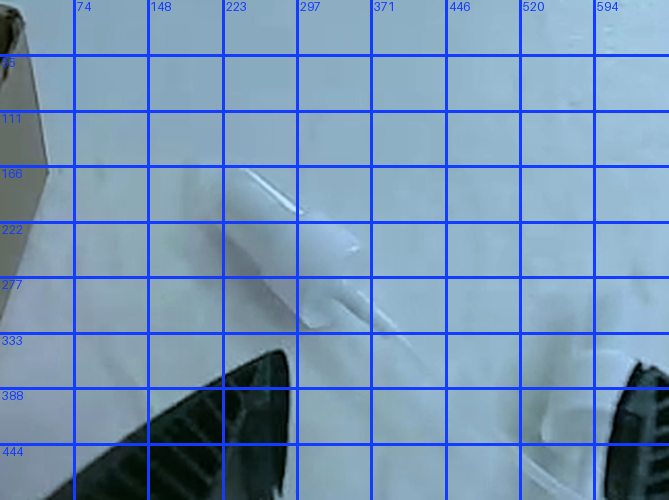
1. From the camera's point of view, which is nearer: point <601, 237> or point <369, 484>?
point <369, 484>
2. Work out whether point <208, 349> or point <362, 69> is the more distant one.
point <362, 69>
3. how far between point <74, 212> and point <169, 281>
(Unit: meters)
approx. 0.032m
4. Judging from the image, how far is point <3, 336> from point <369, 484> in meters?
approx. 0.088m
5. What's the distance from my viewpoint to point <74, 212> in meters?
approx. 0.235m
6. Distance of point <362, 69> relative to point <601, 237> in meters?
approx. 0.084m
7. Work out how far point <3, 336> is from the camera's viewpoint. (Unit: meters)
approx. 0.213m
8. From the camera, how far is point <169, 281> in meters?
approx. 0.227m
